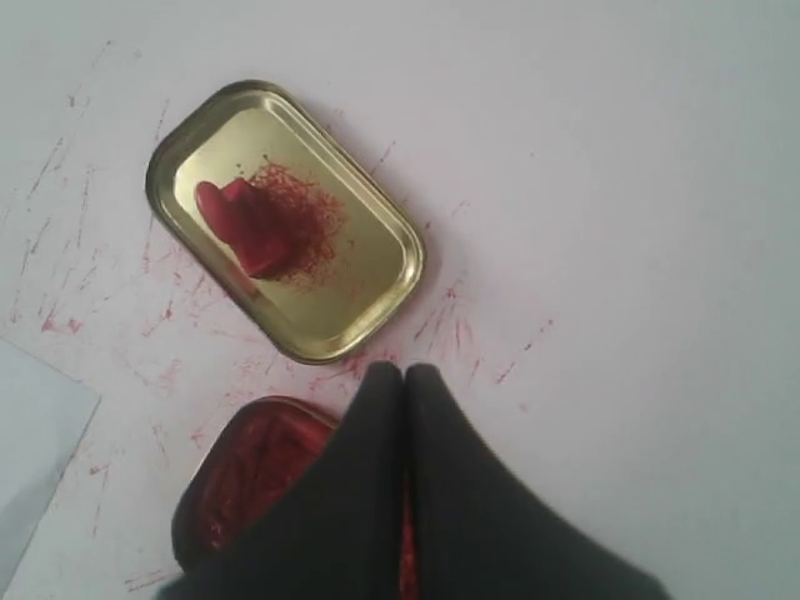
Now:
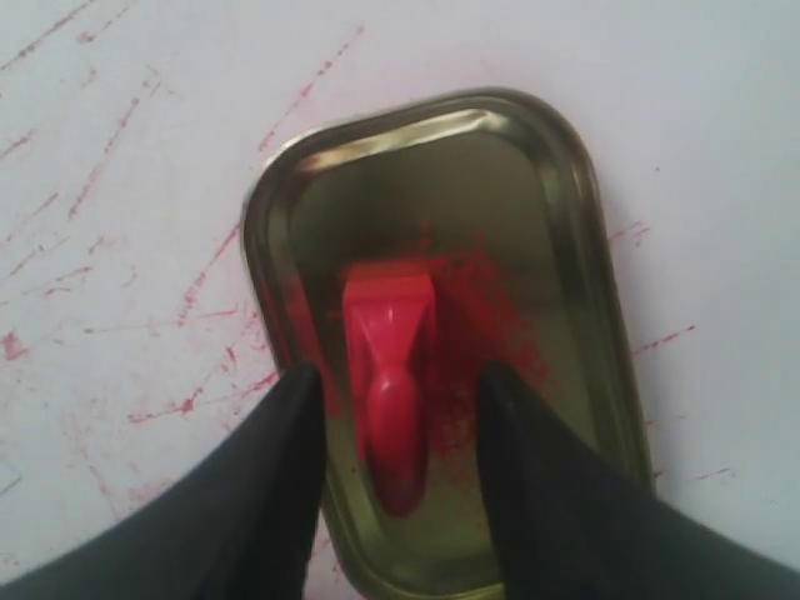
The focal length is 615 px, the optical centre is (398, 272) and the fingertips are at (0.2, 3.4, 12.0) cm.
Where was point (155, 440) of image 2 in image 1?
[161, 340]
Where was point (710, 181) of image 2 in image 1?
[359, 75]
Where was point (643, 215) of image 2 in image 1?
[336, 104]
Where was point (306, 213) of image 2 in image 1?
[179, 185]
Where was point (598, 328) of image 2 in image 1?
[344, 164]
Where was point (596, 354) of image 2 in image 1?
[352, 177]
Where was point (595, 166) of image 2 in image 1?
[294, 94]
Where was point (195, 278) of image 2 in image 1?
[144, 246]
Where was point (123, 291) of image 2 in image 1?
[114, 270]
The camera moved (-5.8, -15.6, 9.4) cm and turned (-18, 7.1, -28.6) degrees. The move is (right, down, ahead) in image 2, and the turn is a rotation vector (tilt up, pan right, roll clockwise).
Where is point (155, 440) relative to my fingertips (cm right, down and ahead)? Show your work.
Same point in image 1: (161, 340)
Lens distortion: small
Without the rotation = (161, 340) rotated by (18, -7.1, 28.6) degrees = (104, -6)
Parallax in y = -6 − 440 = -446 px
Pixels from centre = -6 − 272 = -278 px
Depth = (focal length × move down − pixels from centre × move ahead) ÷ parallax = (615 × (-15.6) − (-278) × 9.4) ÷ (-446) = (-9594 − (-2613.2)) ÷ (-446) = -6980.8 ÷ (-446) = 15.7 cm
Right of the camera = (x − centre x) × depth ÷ focal length = (155 − 398) × 15.7 ÷ 615 = -6.2 cm
Down from the camera = (y − centre y) × depth ÷ focal length = (440 − 272) × 15.7 ÷ 615 = 4.3 cm
Offset = (right, down, depth) − fingertips = (-6.2, 4.3, 15.7) − (0.2, 3.4, 12.0) = (-6.4, 0.9, 3.7) cm
Is that point where the fingertips would close? no
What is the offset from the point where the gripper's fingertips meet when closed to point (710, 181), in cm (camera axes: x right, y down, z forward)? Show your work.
Same point in image 1: (359, 75)
Lens distortion: small
Without the rotation = (359, 75) rotated by (18, -7.1, 28.6) degrees = (442, -178)
Parallax in y = -178 − 181 = -359 px
Pixels from centre = -178 − 272 = -450 px
Depth = (focal length × move down − pixels from centre × move ahead) ÷ parallax = (615 × (-15.6) − (-450) × 9.4) ÷ (-359) = (-9594 − (-4230)) ÷ (-359) = -5364 ÷ (-359) = 14.9 cm
Right of the camera = (x − centre x) × depth ÷ focal length = (710 − 398) × 14.9 ÷ 615 = 7.6 cm
Down from the camera = (y − centre y) × depth ÷ focal length = (181 − 272) × 14.9 ÷ 615 = -2.2 cm
Offset = (right, down, depth) − fingertips = (7.6, -2.2, 14.9) − (0.2, 3.4, 12.0) = (7.4, -5.6, 2.9) cm
Is that point where the fingertips would close? no
